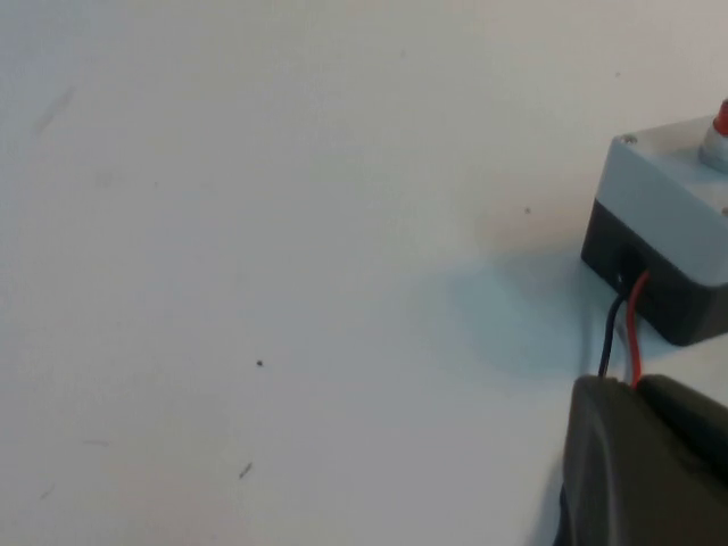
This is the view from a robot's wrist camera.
(1) what is distance of the grey box at (666, 199) to the camera
Solution: 269 mm
(2) what is distance of pixel (692, 140) to the camera
Solution: 287 mm
(3) what is distance of pixel (572, 68) to the camera
Solution: 511 mm
(4) what is distance of pixel (521, 32) to the camera
Solution: 567 mm
